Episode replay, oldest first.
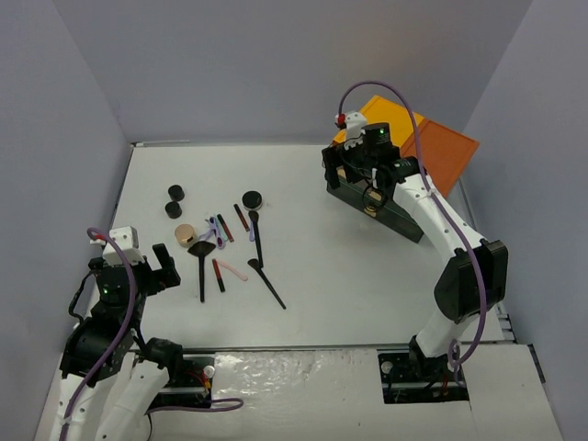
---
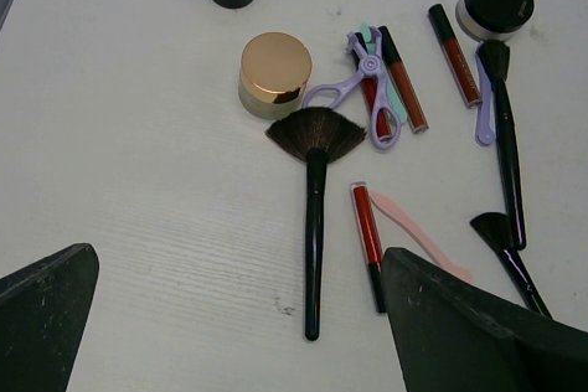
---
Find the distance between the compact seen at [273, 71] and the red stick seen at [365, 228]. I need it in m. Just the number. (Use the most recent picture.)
0.140
